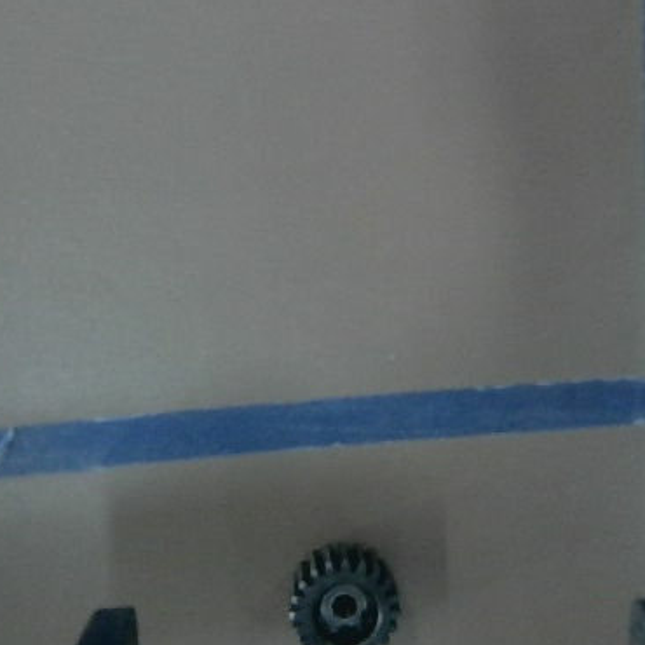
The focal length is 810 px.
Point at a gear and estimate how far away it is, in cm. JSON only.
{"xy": [347, 598], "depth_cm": 16.4}
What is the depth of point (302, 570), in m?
0.165
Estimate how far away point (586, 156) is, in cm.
16.3
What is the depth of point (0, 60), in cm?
15.6
